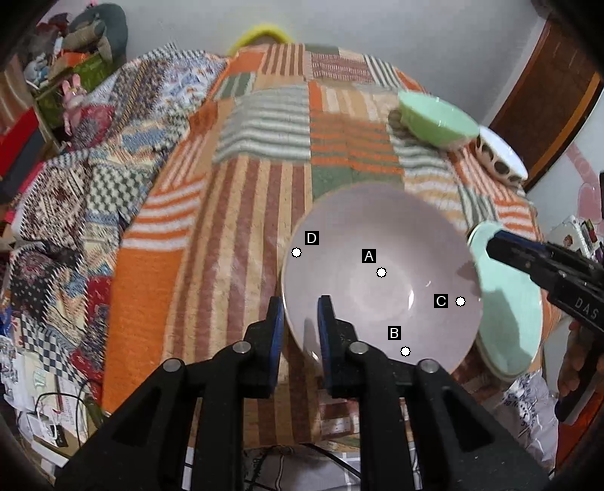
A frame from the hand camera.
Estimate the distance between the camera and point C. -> Approximately 14.5 centimeters.
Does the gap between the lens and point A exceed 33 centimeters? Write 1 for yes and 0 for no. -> 0
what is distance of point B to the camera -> Point B sits about 14.4 centimeters away.
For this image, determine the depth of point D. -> About 14.7 centimeters.
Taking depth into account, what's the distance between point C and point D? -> Looks like 13.1 centimeters.
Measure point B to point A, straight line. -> Looks like 6.5 centimeters.
